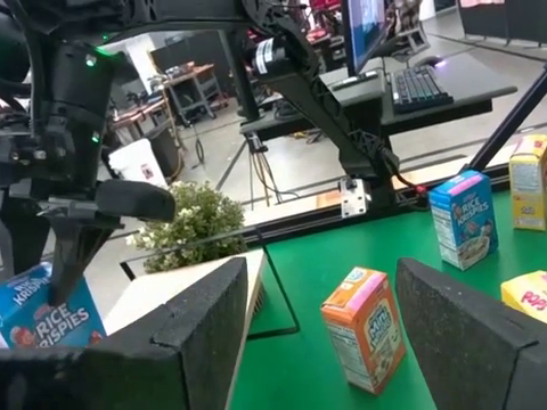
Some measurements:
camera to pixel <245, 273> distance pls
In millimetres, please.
About 103 mm.
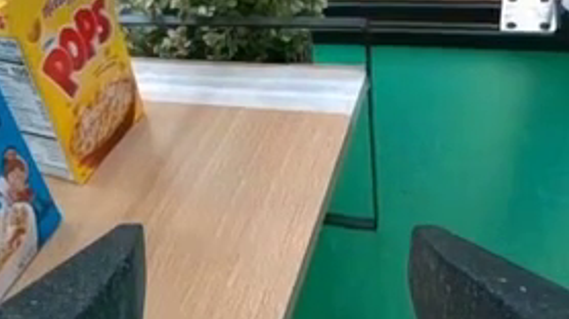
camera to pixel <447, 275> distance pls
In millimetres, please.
About 94 mm.
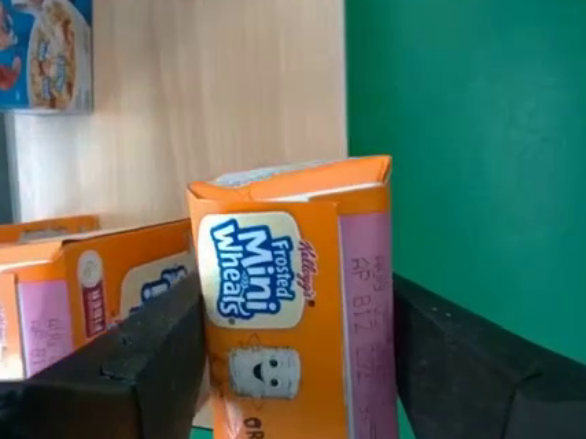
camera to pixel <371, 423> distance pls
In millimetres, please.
About 89 mm.
